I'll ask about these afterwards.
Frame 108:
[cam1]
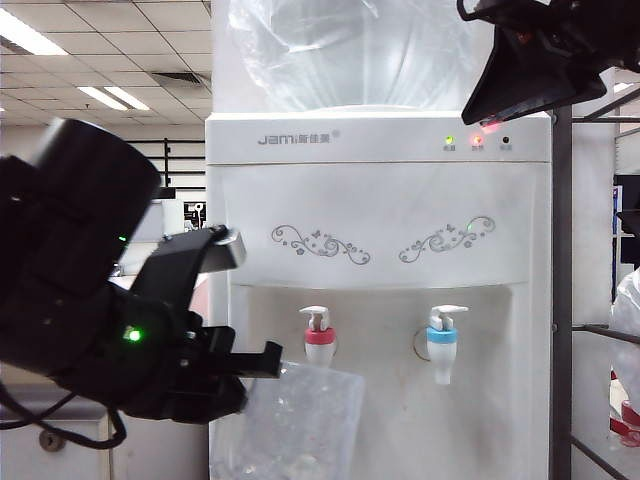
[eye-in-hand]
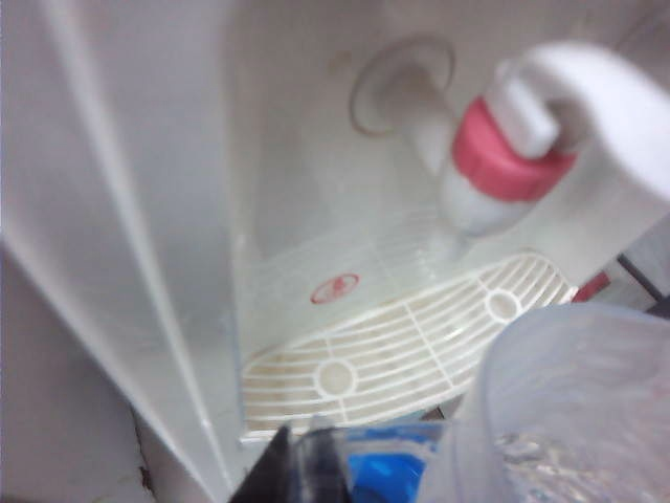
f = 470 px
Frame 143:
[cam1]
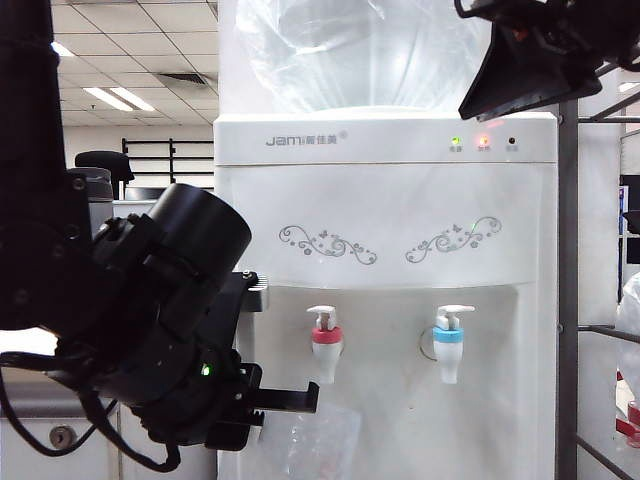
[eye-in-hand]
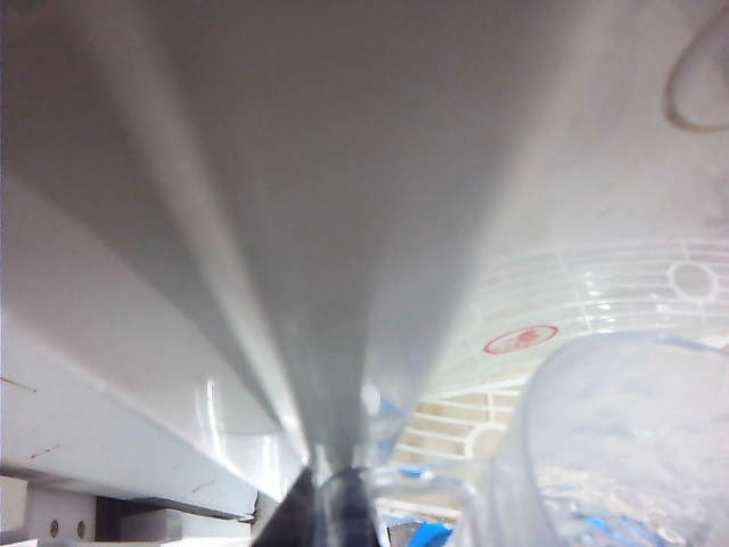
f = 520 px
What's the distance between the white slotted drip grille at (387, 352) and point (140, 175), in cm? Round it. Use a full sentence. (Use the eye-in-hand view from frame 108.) In the real scene, the white slotted drip grille at (387, 352) and point (140, 175) are separated by 23 centimetres, point to point.
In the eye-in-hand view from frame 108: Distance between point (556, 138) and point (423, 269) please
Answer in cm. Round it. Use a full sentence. From point (556, 138) to point (423, 269) it is 18 centimetres.
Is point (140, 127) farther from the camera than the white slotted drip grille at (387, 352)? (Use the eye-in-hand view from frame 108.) no
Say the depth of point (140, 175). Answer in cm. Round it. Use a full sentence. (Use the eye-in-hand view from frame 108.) Looking through the camera, point (140, 175) is about 7 centimetres away.
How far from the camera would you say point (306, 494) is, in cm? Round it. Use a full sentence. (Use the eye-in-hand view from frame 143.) Point (306, 494) lies at roughly 8 centimetres from the camera.
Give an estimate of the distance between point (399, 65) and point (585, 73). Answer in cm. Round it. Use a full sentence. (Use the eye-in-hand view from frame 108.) Going straight from point (399, 65) to point (585, 73) covers 6 centimetres.
